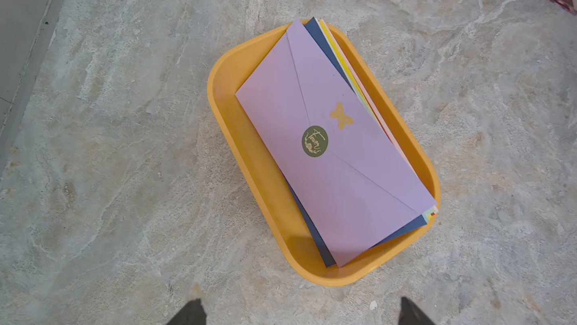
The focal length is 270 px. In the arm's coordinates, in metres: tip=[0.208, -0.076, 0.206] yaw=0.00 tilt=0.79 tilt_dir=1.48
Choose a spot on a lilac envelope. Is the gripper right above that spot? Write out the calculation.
Lilac envelope: pixel (359, 190)
Where the gripper would land: (285, 269)
Offset right in the image ≈ 0.065 m
Offset up in the image ≈ 0.067 m
Image right, in the arm's axes = (cos(yaw), sin(yaw)) = (cos(0.00), sin(0.00)) = (1.000, 0.000)
Image up, in the arm's axes = (-sin(yaw), cos(yaw)) = (0.000, 1.000)
Move = offset right × image right + offset up × image up = 0.065 × (1.000, 0.000) + 0.067 × (0.000, 1.000) = (0.065, 0.067) m
Target = tip + move = (0.208, -0.076) + (0.065, 0.067) = (0.273, -0.009) m
Distance to move = √(0.065² + 0.067²) = 0.093 m
Lined up (within 0.02 m)? 0.093 ≥ 0.02, so no
